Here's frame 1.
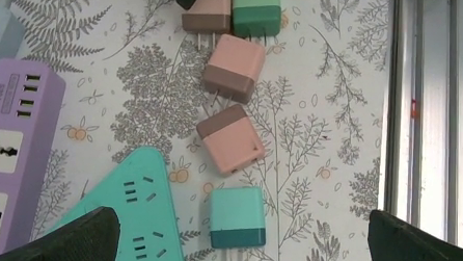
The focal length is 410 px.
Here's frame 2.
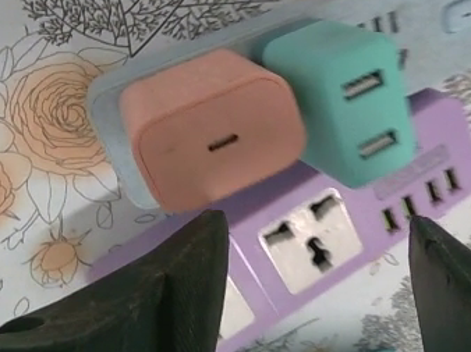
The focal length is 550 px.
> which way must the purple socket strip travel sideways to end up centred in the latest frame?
left
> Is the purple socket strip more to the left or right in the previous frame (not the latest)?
left
